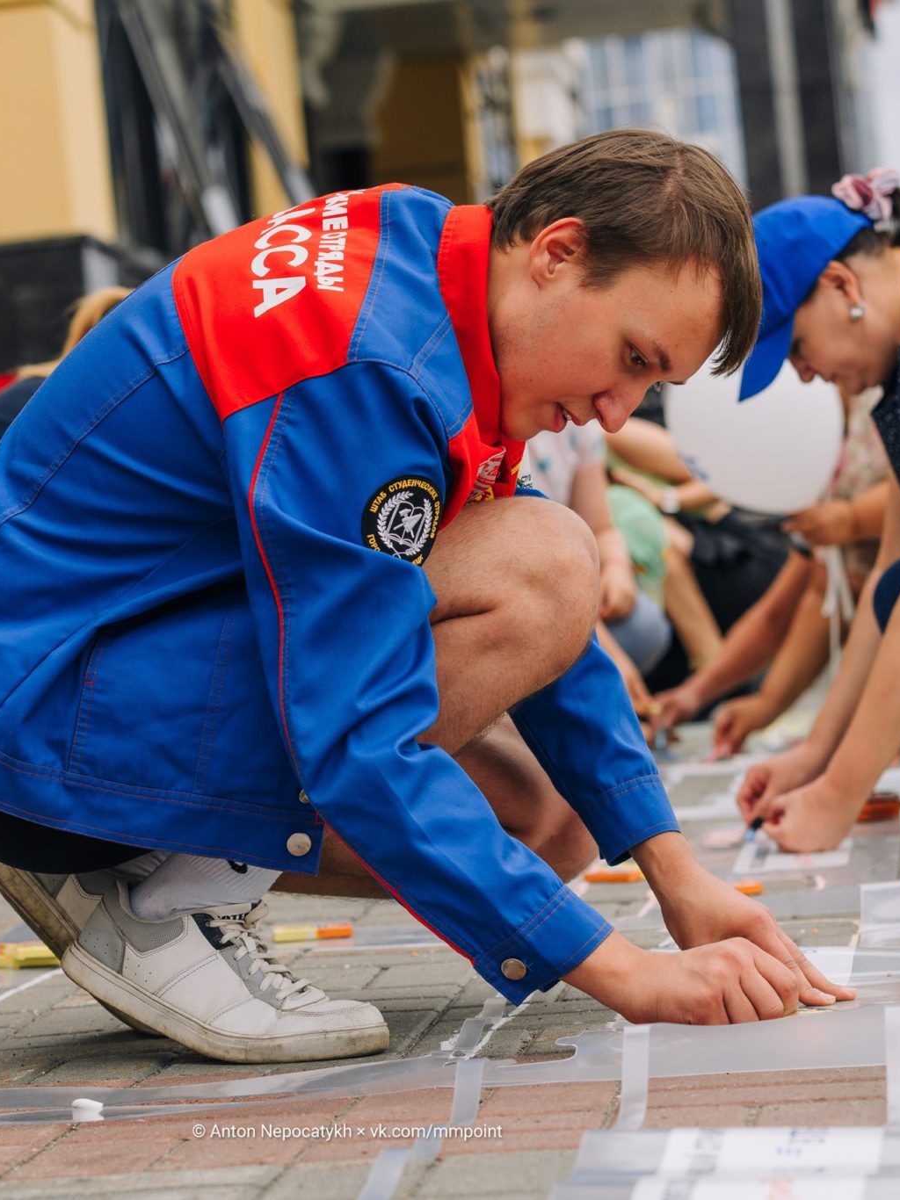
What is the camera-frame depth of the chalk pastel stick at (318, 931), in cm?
328.5
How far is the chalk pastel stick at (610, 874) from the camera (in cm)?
363.5
